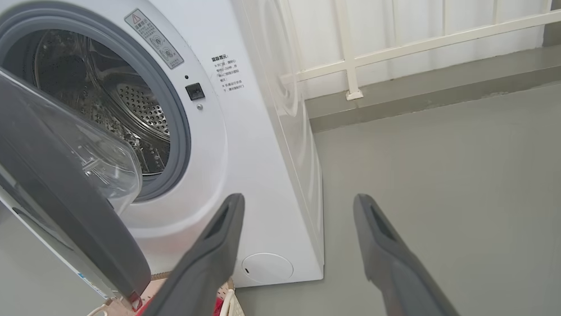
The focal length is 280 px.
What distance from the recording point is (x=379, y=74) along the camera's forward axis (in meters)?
1.155

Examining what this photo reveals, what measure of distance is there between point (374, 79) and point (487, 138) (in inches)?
20.14

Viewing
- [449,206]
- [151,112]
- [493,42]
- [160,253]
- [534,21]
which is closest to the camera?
[160,253]

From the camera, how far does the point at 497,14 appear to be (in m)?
0.930

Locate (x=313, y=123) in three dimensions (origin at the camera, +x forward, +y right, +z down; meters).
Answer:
(1.085, 0.135, -0.135)

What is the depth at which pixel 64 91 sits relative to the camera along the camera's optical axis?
0.588 meters

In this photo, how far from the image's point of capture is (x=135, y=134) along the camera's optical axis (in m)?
0.722

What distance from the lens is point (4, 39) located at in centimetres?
36.3

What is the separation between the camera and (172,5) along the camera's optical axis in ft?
1.013

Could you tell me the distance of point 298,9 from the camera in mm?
994

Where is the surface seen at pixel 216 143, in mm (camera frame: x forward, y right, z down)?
(416, -94, -21)

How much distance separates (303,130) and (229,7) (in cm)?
36.4

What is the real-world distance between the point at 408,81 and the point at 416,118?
0.188 metres

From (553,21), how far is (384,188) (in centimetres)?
91.4

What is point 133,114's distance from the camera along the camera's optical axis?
718 mm

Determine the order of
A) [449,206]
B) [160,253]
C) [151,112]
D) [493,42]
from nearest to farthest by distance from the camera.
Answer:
1. [160,253]
2. [449,206]
3. [151,112]
4. [493,42]

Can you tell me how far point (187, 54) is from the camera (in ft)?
1.150

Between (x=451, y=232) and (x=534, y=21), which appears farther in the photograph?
(x=534, y=21)

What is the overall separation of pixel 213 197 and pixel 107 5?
11.90 inches

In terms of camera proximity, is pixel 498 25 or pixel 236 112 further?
pixel 498 25

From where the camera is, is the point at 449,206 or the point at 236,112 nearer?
the point at 236,112

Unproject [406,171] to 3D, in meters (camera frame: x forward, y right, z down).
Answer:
(0.787, 0.374, 0.042)

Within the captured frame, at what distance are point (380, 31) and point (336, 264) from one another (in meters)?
0.874
